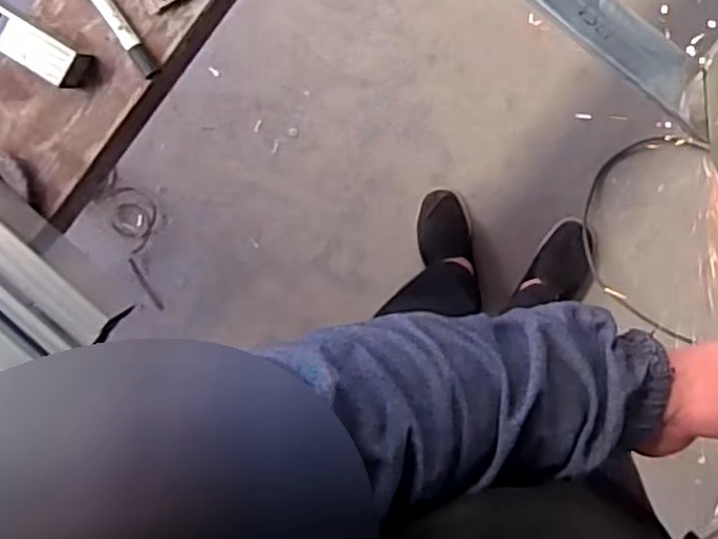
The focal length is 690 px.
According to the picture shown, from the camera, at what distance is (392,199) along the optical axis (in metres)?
1.435

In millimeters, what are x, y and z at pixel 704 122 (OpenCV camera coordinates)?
(311, -130, 571)

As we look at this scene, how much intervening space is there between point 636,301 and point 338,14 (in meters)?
0.829

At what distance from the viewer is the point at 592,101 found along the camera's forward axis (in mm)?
1313

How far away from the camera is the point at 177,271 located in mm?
1513

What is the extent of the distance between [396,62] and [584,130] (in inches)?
16.21

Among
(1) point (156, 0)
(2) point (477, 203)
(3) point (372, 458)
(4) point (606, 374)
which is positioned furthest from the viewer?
(2) point (477, 203)

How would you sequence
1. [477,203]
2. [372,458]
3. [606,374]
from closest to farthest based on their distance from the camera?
[372,458] < [606,374] < [477,203]

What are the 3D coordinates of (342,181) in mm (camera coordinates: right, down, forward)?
(-30, -186, 1452)

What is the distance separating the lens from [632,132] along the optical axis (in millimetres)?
1300

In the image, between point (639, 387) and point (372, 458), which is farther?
point (639, 387)

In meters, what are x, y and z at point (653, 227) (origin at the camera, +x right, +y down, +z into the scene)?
(0.552, -0.076, 1.235)

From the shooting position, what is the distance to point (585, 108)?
51.98 inches

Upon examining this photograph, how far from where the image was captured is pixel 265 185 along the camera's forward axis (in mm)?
1480

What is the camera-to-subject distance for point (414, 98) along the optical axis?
139.1 cm

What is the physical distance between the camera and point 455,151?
1389 millimetres

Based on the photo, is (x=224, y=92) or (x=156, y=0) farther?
(x=224, y=92)

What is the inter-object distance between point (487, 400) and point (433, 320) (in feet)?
0.177

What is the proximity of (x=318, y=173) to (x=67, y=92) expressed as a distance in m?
0.730

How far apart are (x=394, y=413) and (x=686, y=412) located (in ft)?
0.632

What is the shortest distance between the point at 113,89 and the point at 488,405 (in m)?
0.565

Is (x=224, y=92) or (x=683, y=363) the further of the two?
(x=224, y=92)

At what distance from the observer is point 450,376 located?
35.3 cm
